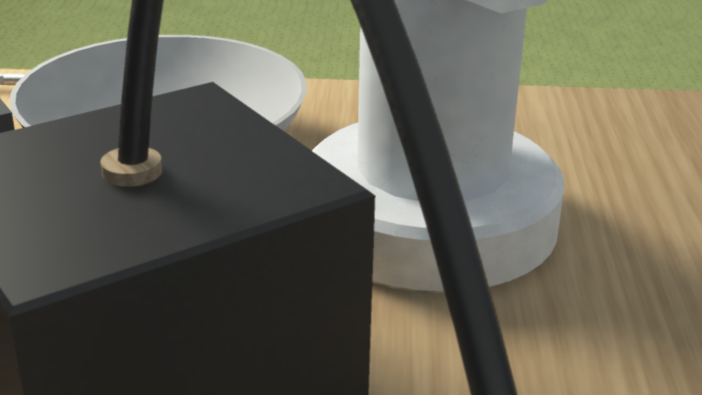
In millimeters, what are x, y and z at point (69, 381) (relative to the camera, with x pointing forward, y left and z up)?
(318, 86, -56)

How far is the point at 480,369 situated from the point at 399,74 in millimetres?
76

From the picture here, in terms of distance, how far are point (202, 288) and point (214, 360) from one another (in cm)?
3.1

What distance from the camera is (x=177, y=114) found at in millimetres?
411

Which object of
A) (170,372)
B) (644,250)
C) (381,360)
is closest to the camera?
(170,372)

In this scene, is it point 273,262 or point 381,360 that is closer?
point 273,262

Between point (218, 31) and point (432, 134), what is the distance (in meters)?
2.640

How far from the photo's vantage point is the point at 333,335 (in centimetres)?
37.9

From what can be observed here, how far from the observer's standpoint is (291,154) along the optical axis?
1.255 feet

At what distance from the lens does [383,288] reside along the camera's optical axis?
19.05 inches

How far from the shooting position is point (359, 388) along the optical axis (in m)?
0.400

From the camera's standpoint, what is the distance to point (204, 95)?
42.7cm

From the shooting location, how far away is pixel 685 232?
0.533 meters

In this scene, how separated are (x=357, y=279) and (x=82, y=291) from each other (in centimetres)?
10.6

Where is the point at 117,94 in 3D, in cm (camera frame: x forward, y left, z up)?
(62.9, 14.1, 6.2)

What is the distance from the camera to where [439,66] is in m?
0.450

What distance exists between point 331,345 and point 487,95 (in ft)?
0.479

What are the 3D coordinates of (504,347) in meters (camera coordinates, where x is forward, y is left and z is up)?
(0.247, -0.036, -0.036)

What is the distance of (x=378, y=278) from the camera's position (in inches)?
18.89

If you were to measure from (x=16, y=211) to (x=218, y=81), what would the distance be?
0.999 feet

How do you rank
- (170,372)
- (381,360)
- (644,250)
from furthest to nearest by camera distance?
(644,250)
(381,360)
(170,372)

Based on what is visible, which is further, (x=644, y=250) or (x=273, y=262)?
(x=644, y=250)

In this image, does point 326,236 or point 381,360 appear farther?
point 381,360
